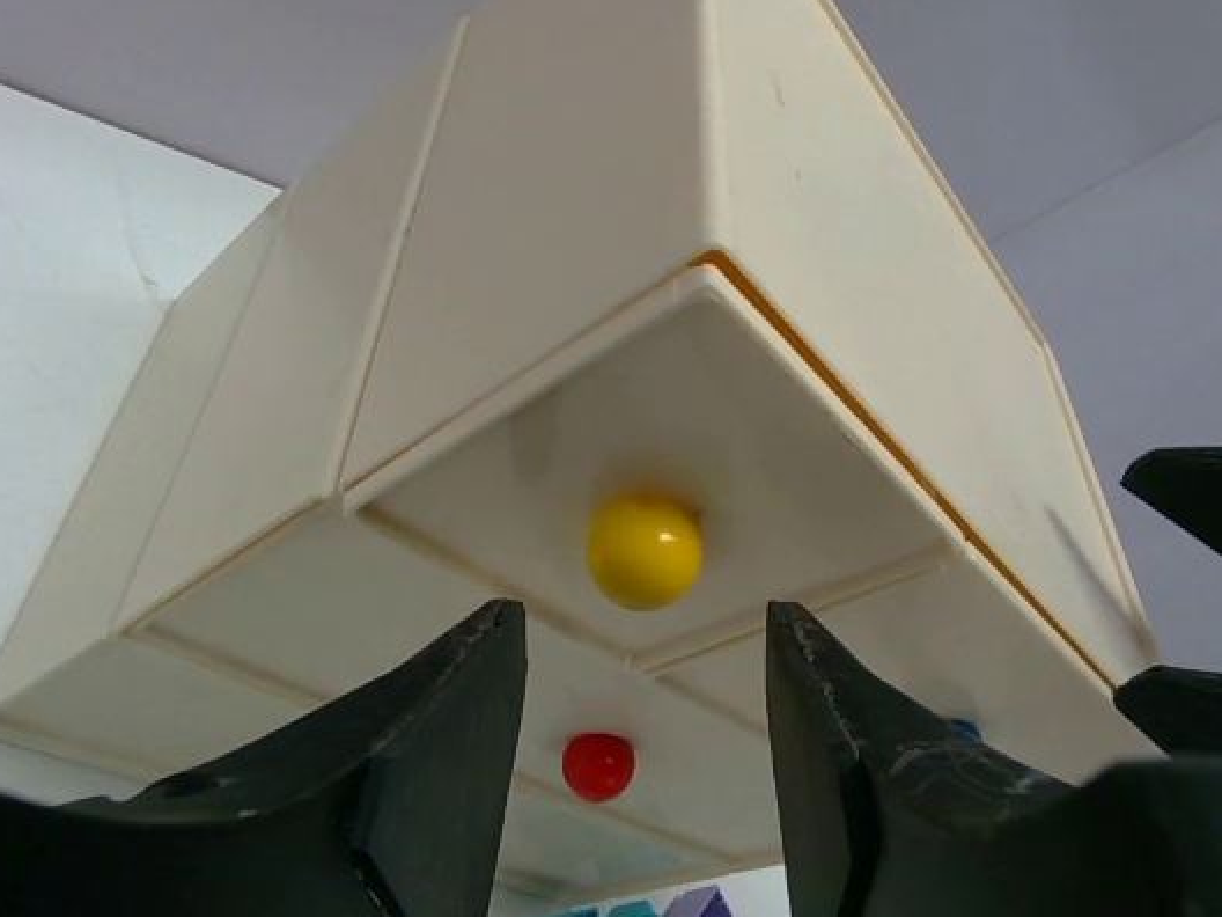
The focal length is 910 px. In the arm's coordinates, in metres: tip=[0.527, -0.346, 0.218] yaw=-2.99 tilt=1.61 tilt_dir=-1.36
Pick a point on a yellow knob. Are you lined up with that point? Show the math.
Yellow knob: pixel (644, 549)
Going straight down, the gripper lands at: (641, 620)
Offset right in the picture ≈ -0.008 m
Offset up in the picture ≈ 0.006 m
Picture right, in the arm's axes = (cos(yaw), sin(yaw)) = (cos(-2.99), sin(-2.99)) = (-0.989, -0.151)
Picture up, in the arm's axes = (-sin(yaw), cos(yaw)) = (0.151, -0.989)
Move = offset right × picture right + offset up × picture up = -0.008 × (-0.989, -0.151) + 0.006 × (0.151, -0.989) = (0.009, -0.005) m
New position = tip + move = (0.527, -0.346) + (0.009, -0.005) = (0.536, -0.351) m
Length of the move = √(0.009² + (-0.005)²) = 0.010 m
Lined up (within 0.02 m)? 0.010 < 0.02, so yes
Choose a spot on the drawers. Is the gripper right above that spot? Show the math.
Drawers: pixel (646, 452)
Going straight down, the gripper lands at: (641, 620)
Offset right in the picture ≈ -0.021 m
Offset up in the picture ≈ 0.011 m
Picture right, in the arm's axes = (cos(yaw), sin(yaw)) = (cos(-2.99), sin(-2.99)) = (-0.989, -0.151)
Picture up, in the arm's axes = (-sin(yaw), cos(yaw)) = (0.151, -0.989)
Move = offset right × picture right + offset up × picture up = -0.021 × (-0.989, -0.151) + 0.011 × (0.151, -0.989) = (0.022, -0.008) m
New position = tip + move = (0.527, -0.346) + (0.022, -0.008) = (0.549, -0.354) m
Length of the move = √(0.022² + (-0.008)²) = 0.023 m
Lined up (within 0.02 m)? 0.023 ≥ 0.02, so no
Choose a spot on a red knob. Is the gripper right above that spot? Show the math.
Red knob: pixel (598, 763)
Going straight down, the gripper lands at: (641, 620)
Offset right in the picture ≈ 0.064 m, after correcting for the viewing angle (in raw pixels, the point is left of the landing spot)
Offset up in the picture ≈ 0.025 m, after correcting for the viewing angle (in raw pixels, the point is below the landing spot)
Picture right, in the arm's axes = (cos(yaw), sin(yaw)) = (cos(-2.99), sin(-2.99)) = (-0.989, -0.151)
Picture up, in the arm's axes = (-sin(yaw), cos(yaw)) = (0.151, -0.989)
Move = offset right × picture right + offset up × picture up = 0.064 × (-0.989, -0.151) + 0.025 × (0.151, -0.989) = (-0.060, -0.034) m
New position = tip + move = (0.527, -0.346) + (-0.060, -0.034) = (0.467, -0.380) m
Length of the move = √((-0.060)² + (-0.034)²) = 0.069 m
Lined up (within 0.02 m)? 0.069 ≥ 0.02, so no
